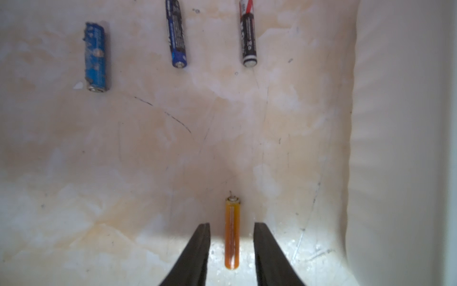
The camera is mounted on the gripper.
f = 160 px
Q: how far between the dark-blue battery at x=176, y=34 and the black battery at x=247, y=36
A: 4.9 cm.
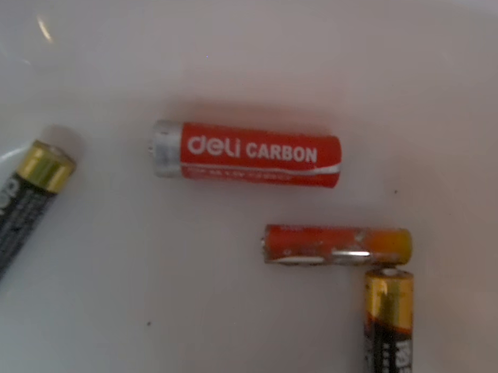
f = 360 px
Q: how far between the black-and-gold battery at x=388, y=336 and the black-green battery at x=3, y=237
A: 10.2 cm.
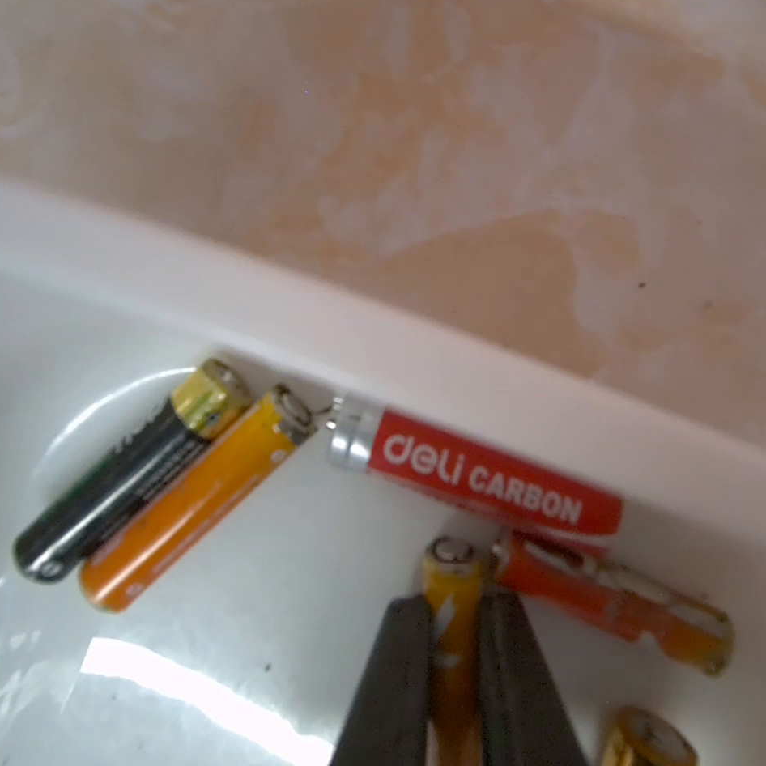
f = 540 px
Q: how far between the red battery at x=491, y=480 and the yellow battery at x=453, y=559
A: 1.6 cm.
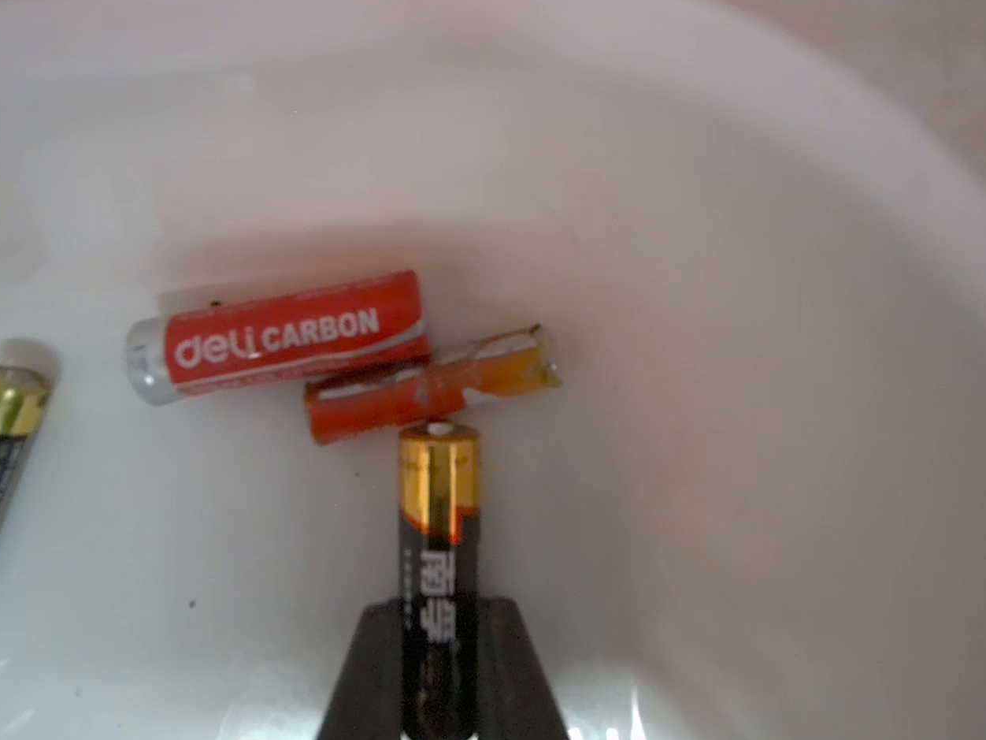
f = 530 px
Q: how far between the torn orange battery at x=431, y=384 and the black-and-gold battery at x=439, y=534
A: 2.3 cm.
